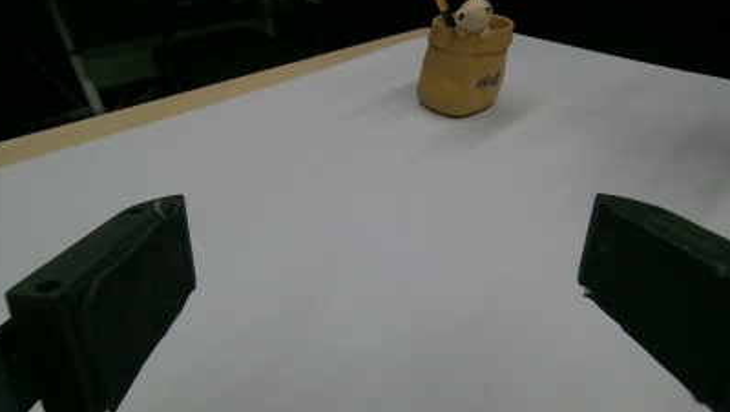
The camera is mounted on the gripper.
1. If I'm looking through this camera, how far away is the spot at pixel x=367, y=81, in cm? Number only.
45.3
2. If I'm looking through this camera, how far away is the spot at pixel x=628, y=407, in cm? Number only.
16.7
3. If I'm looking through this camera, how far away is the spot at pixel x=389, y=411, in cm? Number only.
16.4
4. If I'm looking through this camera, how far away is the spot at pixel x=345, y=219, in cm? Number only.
26.1
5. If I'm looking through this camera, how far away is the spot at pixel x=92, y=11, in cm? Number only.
126.3
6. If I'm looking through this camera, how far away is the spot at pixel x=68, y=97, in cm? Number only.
148.4
